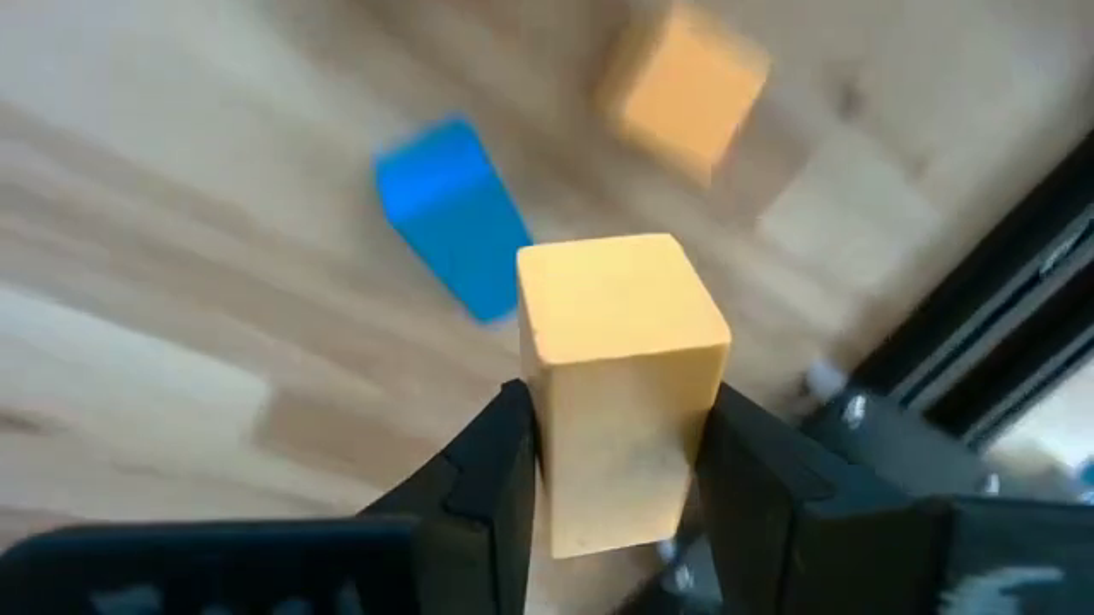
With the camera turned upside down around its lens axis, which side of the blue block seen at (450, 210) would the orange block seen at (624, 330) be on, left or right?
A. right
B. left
B
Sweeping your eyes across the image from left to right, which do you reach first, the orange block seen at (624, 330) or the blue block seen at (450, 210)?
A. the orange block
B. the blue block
B
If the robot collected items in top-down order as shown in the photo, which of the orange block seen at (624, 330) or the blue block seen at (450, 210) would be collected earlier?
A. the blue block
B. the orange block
A
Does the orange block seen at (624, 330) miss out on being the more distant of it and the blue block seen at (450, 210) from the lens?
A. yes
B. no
A
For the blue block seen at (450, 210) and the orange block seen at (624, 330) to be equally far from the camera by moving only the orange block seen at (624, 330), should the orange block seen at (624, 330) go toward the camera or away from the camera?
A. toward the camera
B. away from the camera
B
